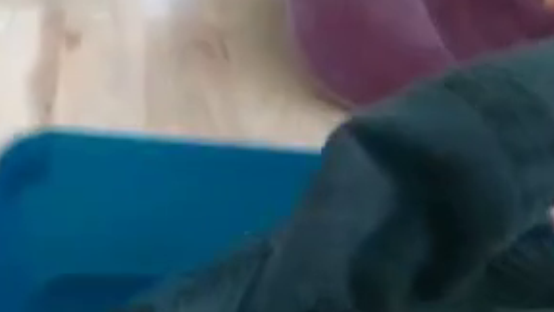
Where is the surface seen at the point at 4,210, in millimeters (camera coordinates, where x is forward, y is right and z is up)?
(197, -91, -18)

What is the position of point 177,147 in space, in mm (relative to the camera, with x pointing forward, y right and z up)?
(209, -34, 3)

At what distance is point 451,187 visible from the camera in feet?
0.391

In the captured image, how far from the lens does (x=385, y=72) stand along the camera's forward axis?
13.74 inches

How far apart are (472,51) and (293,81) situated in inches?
3.67

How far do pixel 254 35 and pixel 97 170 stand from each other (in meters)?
0.196

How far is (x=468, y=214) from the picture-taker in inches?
4.71

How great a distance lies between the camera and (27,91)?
0.303m

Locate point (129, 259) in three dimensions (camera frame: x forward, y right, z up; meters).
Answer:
(0.223, -0.054, -0.038)

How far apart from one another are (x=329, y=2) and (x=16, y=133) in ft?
0.584

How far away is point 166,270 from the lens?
0.748 feet

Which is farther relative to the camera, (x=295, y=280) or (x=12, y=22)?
(x=12, y=22)

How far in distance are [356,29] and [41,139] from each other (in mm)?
200

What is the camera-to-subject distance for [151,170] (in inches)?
8.29

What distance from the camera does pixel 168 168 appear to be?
212mm

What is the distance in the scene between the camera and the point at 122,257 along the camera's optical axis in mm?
221

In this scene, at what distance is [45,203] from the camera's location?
0.673ft

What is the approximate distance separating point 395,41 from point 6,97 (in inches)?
8.00

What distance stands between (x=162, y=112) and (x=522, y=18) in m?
0.190
